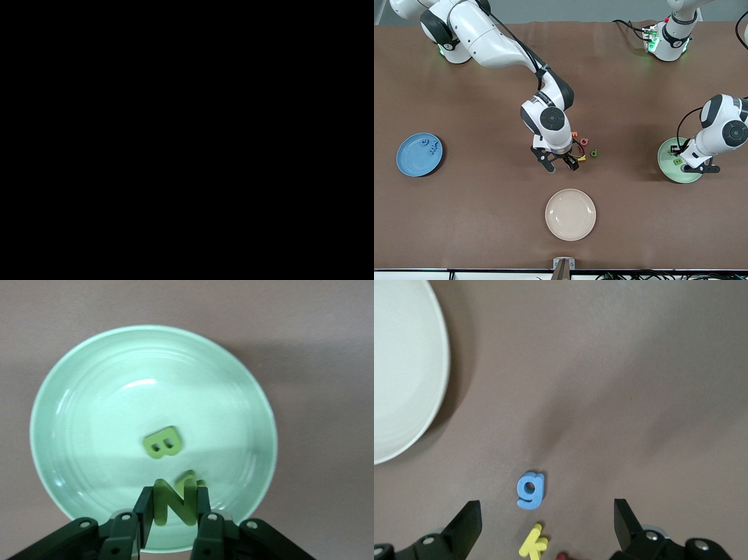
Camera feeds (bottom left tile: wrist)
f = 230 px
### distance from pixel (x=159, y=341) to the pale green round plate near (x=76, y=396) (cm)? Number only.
8.6

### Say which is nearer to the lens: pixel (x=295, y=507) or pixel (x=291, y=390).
pixel (x=291, y=390)

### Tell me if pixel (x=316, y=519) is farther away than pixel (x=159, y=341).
yes

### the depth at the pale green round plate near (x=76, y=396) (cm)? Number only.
19.2

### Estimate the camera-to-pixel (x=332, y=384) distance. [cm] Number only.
19.1

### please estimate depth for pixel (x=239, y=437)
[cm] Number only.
20.1

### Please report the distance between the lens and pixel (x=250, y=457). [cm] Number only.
19.9

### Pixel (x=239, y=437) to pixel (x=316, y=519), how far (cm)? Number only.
12.5

